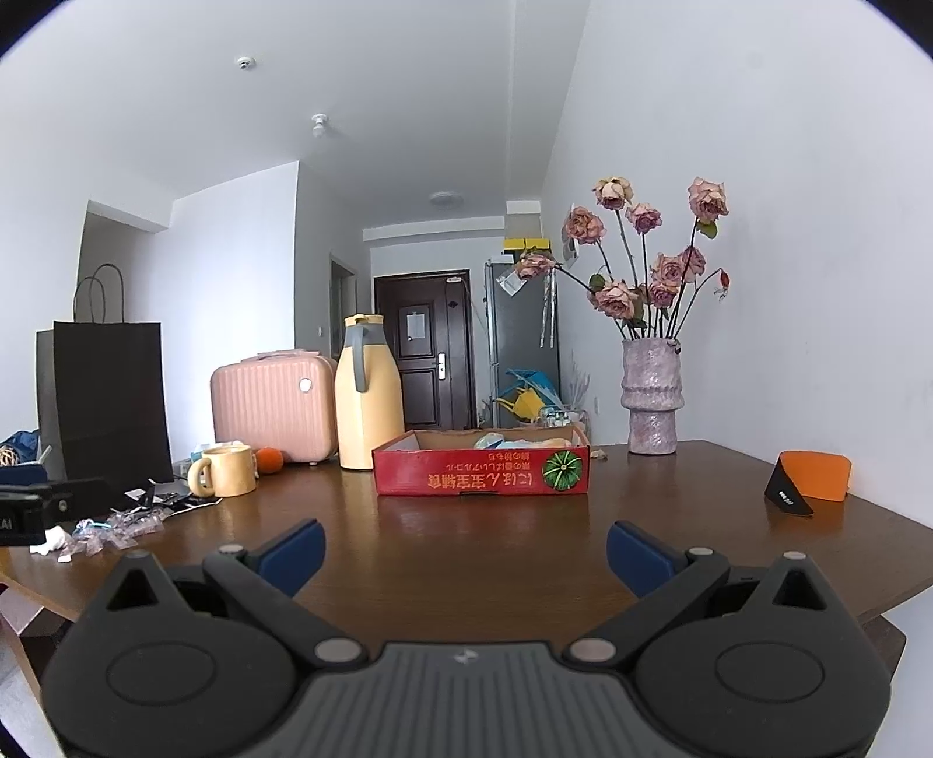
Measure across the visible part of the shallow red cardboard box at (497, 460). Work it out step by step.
Actual span ~ 32.3 cm
Edges: (374, 463), (589, 459)
Span in the image = sqrt((589 - 374)**2 + (463 - 459)**2) = 215 px
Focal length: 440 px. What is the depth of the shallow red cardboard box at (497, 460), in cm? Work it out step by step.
Distance from the camera = focal length * actual span / span in the image = 440 * 32.3 / 215 = 66.1 cm
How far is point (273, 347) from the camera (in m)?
3.015
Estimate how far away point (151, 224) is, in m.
2.762
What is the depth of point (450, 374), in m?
5.241
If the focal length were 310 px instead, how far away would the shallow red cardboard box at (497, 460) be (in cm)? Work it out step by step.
Distance from the camera = focal length * actual span / span in the image = 310 * 32.3 / 215 = 46.6 cm
